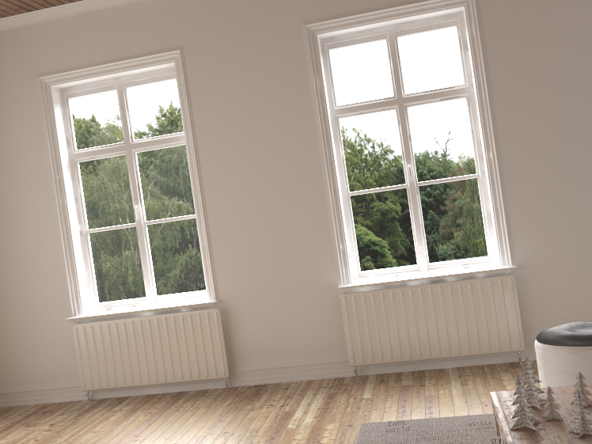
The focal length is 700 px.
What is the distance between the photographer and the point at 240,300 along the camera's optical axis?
5306mm

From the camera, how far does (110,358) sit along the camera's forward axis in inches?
214

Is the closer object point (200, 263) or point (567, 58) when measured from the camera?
point (567, 58)

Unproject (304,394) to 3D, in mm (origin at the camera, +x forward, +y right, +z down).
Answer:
(4841, 56, 1186)

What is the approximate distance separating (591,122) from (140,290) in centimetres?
359

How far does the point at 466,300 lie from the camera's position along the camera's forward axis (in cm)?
494

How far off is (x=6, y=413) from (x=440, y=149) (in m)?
3.91

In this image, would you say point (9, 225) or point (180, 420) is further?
point (9, 225)

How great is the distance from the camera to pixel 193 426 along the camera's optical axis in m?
4.45

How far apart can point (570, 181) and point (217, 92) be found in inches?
102

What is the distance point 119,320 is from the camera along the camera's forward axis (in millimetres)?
5406

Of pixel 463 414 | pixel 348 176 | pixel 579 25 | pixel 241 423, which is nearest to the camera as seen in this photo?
pixel 463 414

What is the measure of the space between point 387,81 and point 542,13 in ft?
3.77

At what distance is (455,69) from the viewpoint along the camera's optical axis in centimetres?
516

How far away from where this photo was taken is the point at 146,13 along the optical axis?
533 centimetres

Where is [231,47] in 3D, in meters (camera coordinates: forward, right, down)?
(5.23, -0.48, -1.31)

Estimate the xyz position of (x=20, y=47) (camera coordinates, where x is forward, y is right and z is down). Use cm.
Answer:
(553, -220, -139)

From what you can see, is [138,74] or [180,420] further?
[138,74]

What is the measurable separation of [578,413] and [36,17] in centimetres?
478

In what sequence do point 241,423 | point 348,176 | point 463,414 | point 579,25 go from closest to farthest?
point 463,414 → point 241,423 → point 579,25 → point 348,176

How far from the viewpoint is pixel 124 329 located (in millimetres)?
5391

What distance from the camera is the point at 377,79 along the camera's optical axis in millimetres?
5256

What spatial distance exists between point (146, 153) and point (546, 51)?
3.07m
